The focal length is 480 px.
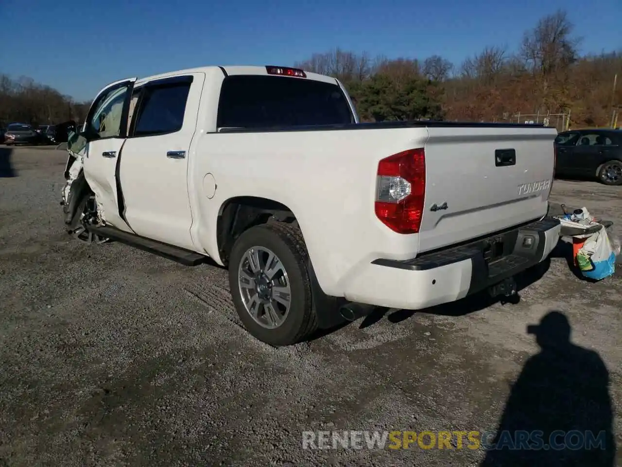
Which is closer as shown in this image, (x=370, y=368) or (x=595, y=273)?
(x=370, y=368)

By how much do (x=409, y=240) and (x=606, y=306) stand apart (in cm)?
275

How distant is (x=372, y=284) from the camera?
2.77 meters

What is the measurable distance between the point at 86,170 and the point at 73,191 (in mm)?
679

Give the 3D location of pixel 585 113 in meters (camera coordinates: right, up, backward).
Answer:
(23.49, 10.26, -41.19)

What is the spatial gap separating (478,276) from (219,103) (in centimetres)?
247

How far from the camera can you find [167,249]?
14.7 ft

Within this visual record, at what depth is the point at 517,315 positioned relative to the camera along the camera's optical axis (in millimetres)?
4113

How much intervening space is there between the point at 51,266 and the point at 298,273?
381cm

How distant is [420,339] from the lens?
3678 millimetres

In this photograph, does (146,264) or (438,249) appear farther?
(146,264)

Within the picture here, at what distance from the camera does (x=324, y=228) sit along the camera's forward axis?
9.57 ft

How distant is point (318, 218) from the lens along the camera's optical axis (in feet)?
9.64

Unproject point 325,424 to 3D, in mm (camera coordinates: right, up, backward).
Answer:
(80, -1063, -2680)

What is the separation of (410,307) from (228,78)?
2.53 meters

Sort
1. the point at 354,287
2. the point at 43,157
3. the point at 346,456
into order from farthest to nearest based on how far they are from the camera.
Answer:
1. the point at 43,157
2. the point at 354,287
3. the point at 346,456

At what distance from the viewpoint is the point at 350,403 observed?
113 inches

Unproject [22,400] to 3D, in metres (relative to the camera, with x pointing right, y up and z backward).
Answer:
(-1.74, -1.01, -2.90)

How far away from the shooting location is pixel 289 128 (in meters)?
3.13

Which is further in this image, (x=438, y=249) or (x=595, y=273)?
(x=595, y=273)

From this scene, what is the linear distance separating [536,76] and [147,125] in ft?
173

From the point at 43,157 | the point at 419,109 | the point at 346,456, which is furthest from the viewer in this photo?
the point at 419,109

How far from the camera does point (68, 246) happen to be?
645 cm
